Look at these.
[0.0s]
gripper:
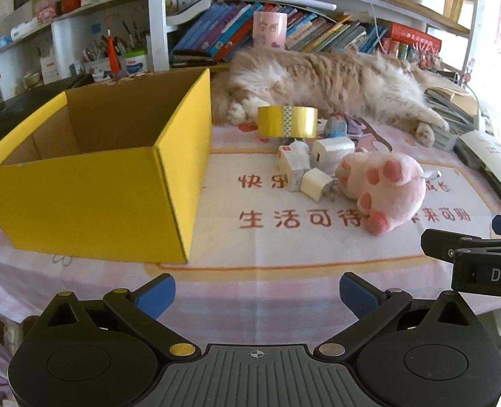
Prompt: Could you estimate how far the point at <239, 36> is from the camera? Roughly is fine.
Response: Approximately 599 millimetres.

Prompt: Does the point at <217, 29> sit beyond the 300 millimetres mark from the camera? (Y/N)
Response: Y

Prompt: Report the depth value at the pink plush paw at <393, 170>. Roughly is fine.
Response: Estimated at 209 millimetres.

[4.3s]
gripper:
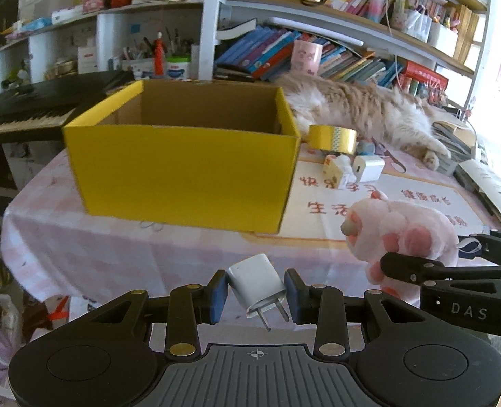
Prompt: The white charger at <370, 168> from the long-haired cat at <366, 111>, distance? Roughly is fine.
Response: That's roughly 248 millimetres.

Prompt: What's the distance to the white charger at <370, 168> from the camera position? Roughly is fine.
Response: 376 millimetres.

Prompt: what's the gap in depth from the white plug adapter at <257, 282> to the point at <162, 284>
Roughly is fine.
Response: About 168 millimetres.

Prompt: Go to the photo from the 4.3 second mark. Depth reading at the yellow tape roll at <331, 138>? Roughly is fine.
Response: 396 millimetres, roughly.

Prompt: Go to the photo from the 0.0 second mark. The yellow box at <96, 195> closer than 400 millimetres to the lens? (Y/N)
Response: Y

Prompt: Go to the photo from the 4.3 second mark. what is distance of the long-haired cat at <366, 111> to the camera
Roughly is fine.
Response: I'd say 539 millimetres.

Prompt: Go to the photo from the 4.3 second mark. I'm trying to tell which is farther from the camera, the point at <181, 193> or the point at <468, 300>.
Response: The point at <181, 193> is the more distant one.

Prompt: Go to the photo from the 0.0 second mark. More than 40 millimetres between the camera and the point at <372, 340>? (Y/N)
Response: Y

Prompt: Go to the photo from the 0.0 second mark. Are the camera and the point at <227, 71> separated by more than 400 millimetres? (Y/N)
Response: Y

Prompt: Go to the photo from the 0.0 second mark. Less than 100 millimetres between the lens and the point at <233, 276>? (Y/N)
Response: N

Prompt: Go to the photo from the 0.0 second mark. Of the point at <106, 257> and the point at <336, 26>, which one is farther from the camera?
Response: Farther: the point at <336, 26>

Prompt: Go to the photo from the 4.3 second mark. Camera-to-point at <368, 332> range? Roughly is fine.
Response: Its depth is about 73 millimetres.

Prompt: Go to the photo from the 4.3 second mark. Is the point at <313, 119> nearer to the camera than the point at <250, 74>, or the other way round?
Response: That would be the point at <313, 119>.

